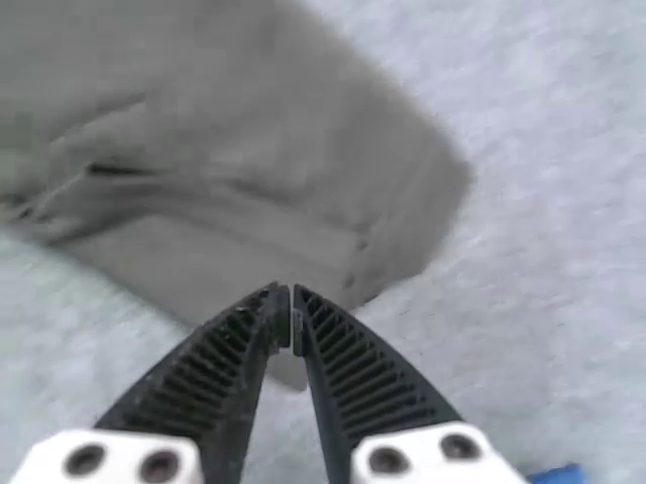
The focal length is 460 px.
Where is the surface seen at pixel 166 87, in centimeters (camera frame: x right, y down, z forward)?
(-5.9, -5.9, 18.0)

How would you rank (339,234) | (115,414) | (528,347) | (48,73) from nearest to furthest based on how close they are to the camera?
(115,414) < (48,73) < (339,234) < (528,347)

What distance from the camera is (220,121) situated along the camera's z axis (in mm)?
187

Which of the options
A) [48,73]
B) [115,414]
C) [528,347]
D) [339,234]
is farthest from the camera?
[528,347]

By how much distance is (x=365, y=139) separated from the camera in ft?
0.659

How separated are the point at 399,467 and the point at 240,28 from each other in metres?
0.165

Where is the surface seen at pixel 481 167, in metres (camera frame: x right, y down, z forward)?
(0.077, -0.032, 0.215)

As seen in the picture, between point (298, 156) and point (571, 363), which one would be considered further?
point (571, 363)

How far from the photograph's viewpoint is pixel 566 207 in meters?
0.229

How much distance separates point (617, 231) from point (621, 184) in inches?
0.97

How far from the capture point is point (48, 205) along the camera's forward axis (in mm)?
182

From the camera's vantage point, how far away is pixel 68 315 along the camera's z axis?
19.2 cm

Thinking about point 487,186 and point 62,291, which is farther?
point 487,186

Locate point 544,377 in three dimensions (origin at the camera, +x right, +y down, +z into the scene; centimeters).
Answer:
(12.4, 7.7, 25.1)

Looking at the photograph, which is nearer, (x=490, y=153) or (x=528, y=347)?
(x=490, y=153)

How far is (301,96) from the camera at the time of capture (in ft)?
0.627

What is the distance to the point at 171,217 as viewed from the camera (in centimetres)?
19.2

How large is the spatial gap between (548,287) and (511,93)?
101mm

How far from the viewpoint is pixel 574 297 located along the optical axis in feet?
0.796

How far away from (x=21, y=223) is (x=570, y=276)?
0.255 meters

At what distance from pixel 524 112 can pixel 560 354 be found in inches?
5.20

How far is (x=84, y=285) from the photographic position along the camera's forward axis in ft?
0.626
